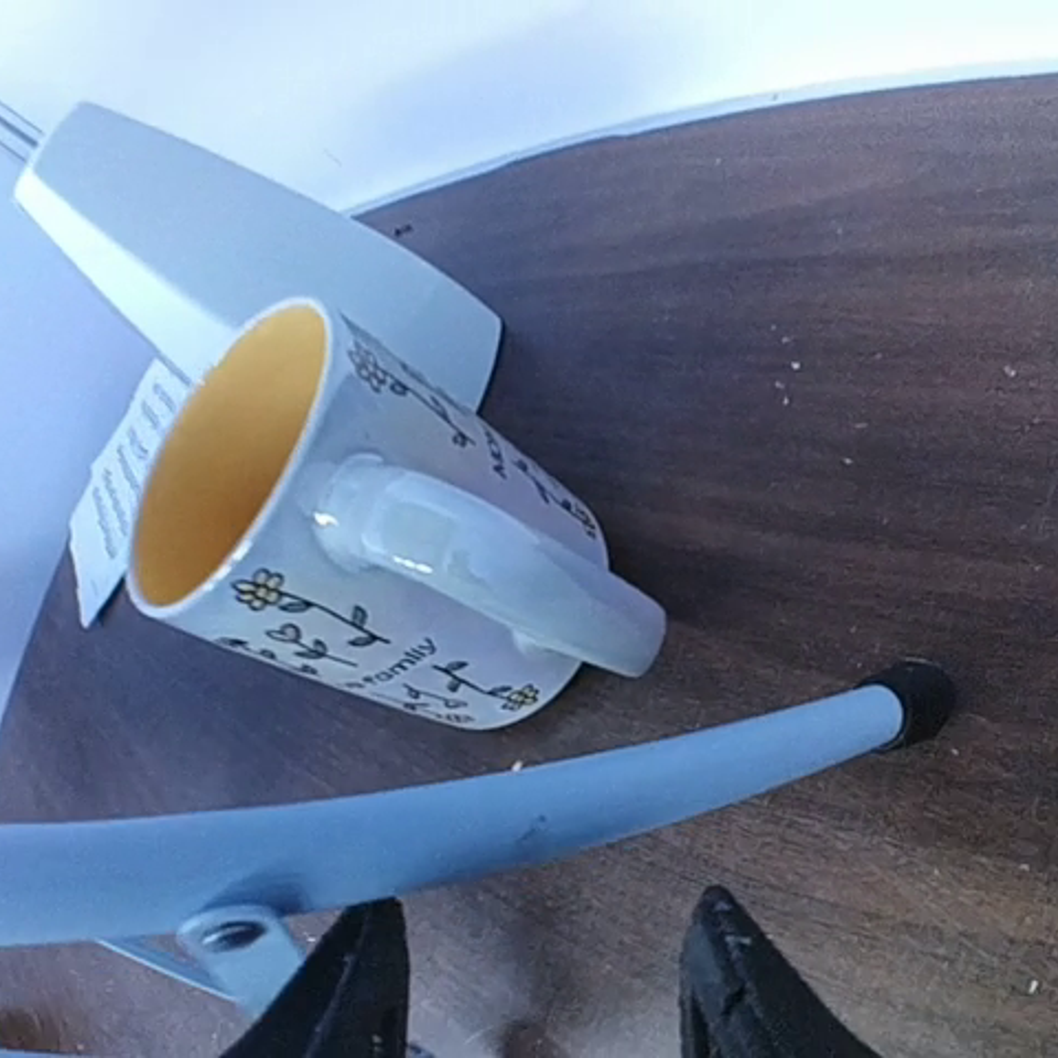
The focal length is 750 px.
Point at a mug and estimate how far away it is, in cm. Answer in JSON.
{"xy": [344, 530], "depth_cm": 14.2}
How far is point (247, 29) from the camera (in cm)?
37.8
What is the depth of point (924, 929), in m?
0.14
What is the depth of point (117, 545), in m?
0.51
